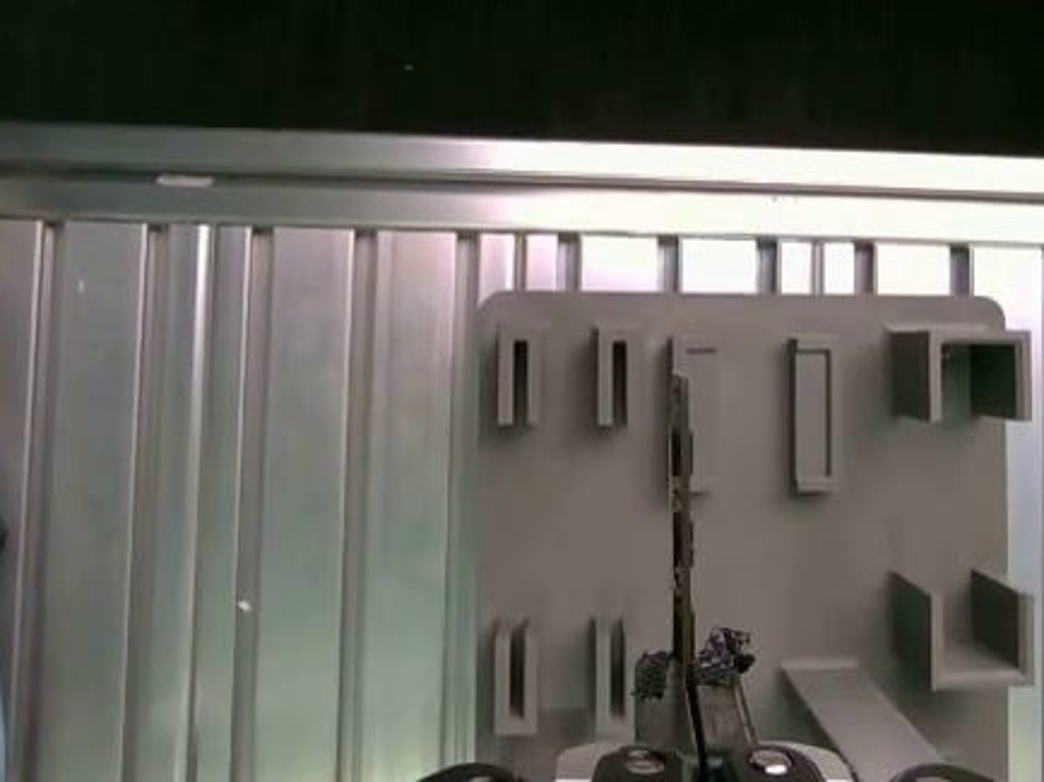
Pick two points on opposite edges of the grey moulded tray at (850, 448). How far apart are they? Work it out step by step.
Actual size ≈ 20.5 cm
Opposite edges: (481, 539), (1005, 530)
Size in the image = √((1005 - 481)² + (539 - 530)²) = 524 px
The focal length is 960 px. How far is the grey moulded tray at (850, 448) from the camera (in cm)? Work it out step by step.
Distance = focal length × actual size / size in the image = 960 × 20.5 / 524 = 37.6 cm
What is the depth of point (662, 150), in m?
0.379
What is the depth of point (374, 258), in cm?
37.1
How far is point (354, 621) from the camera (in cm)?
36.4
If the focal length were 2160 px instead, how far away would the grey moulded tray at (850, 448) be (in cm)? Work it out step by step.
Distance = focal length × actual size / size in the image = 2160 × 20.5 / 524 = 84.5 cm
